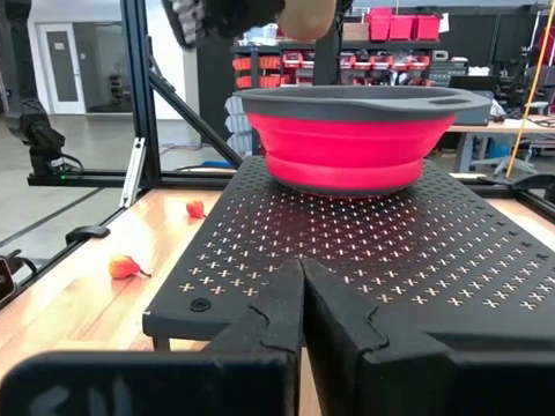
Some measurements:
1. In this picture, how far from the camera is the spot at pixel column 57, row 26 in centimetres?
about 481.9cm
2. how much further back is the spot at pixel column 83, row 34 compared to the spot at pixel column 404, row 108
Use centimetres.
about 463.8cm
3. depth from camera for the spot at pixel column 158, row 228
Use centimetres.
about 74.5cm
4. For my depth test, please say which of the spot at pixel column 442, row 298 and the spot at pixel column 249, row 168 is the farther object.
the spot at pixel column 249, row 168
5. how about the spot at pixel column 28, row 82, is it farther than 200cm from the camera
Answer yes or no.
no
6. Estimate the true distance between the spot at pixel column 158, row 228 and the spot at pixel column 28, row 82. Use centimetres.
about 58.6cm
